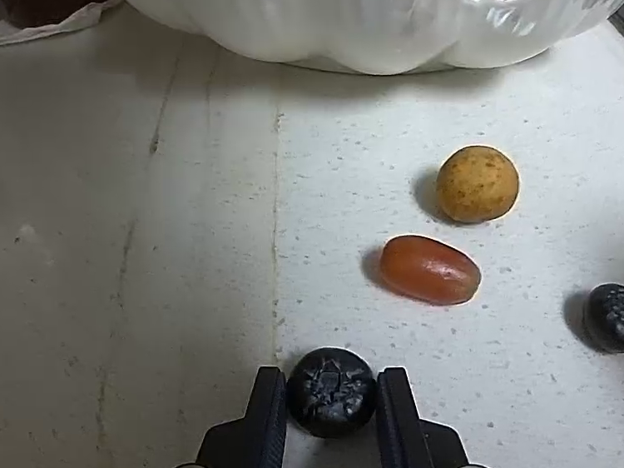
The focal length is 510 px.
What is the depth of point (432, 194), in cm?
17.3
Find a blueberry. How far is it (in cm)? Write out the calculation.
Pixel: (331, 393)
Edges: (328, 438), (334, 348)
Size in the image = √((334 − 328)² + (438 − 348)²) = 90 px
True size ≈ 2.2 cm
Distance from the camera = focal length × true size ÷ size in the image = 510 × 2.2 ÷ 90 = 12.5 cm
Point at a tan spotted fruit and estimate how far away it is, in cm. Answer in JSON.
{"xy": [477, 183], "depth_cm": 14.9}
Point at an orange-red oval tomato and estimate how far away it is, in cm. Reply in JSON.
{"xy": [430, 269], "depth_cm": 14.0}
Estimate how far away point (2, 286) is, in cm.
15.0
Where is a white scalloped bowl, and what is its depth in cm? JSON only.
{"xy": [403, 18], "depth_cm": 14.6}
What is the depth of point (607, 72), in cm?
22.9
